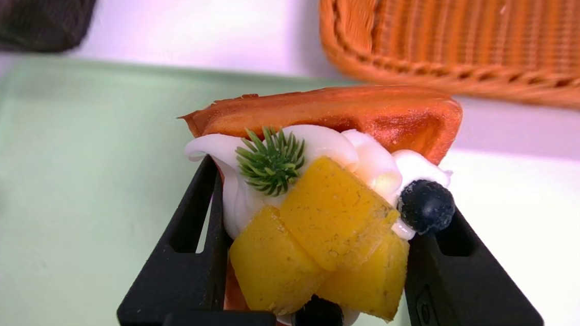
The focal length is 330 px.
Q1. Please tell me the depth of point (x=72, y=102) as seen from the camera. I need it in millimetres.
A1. 301 millimetres

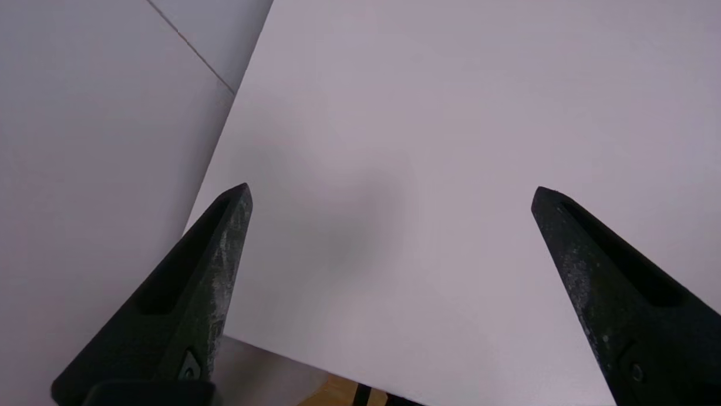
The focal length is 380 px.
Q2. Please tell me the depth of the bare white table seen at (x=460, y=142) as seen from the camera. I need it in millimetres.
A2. 287 millimetres

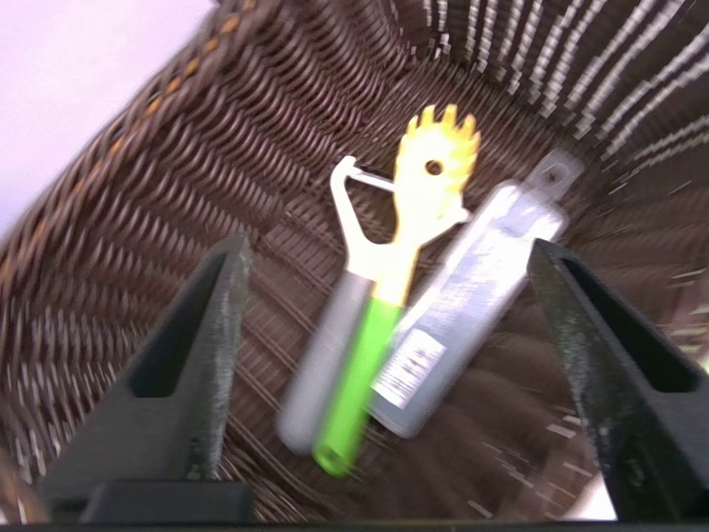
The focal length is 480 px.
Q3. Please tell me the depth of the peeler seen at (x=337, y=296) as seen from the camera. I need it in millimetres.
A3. 226 millimetres

